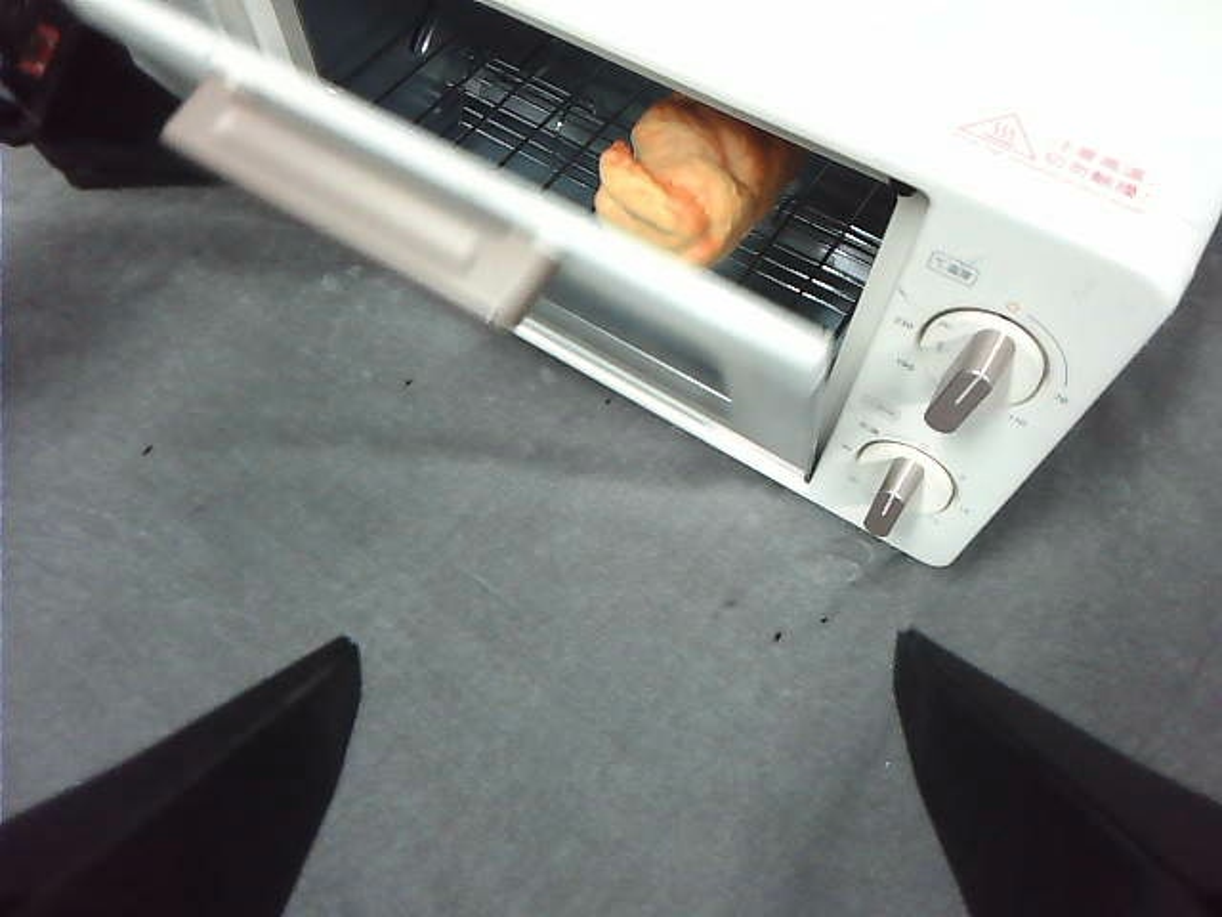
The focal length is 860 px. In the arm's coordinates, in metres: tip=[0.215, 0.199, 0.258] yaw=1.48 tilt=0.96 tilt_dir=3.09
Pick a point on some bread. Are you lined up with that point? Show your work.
Bread: at (697, 176)
Spot straight below the gripper: (650, 890)
Gap right in the image ≈ 0.019 m
Gap up in the image ≈ 0.208 m
Image right, in the arm's axes = (cos(yaw), sin(yaw)) = (cos(1.48), sin(1.48)) = (0.091, 0.996)
Image up, in the arm's axes = (-sin(yaw), cos(yaw)) = (-0.996, 0.091)
Move = gap right * image right + gap up * image up = 0.019 * (0.091, 0.996) + 0.208 * (-0.996, 0.091) = (-0.205, 0.038) m
New position = tip + move = (0.215, 0.199) + (-0.205, 0.038) = (0.010, 0.237) m
Distance to move = sqrt((-0.205)^2 + 0.038^2) = 0.208 m
Lined up (within 0.02 m)? 0.208 >= 0.02, so no
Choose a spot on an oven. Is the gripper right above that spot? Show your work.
Oven: at (982, 237)
Spot straight below the gripper: (650, 890)
Gap right in the image ≈ 0.086 m
Gap up in the image ≈ 0.124 m
Image right, in the arm's axes = (cos(yaw), sin(yaw)) = (cos(1.48), sin(1.48)) = (0.091, 0.996)
Image up, in the arm's axes = (-sin(yaw), cos(yaw)) = (-0.996, 0.091)
Move = gap right * image right + gap up * image up = 0.086 * (0.091, 0.996) + 0.124 * (-0.996, 0.091) = (-0.116, 0.097) m
New position = tip + move = (0.215, 0.199) + (-0.116, 0.097) = (0.099, 0.296) m
Distance to move = sqrt((-0.116)^2 + 0.097^2) = 0.151 m
Lined up (within 0.02 m)? 0.151 >= 0.02, so no
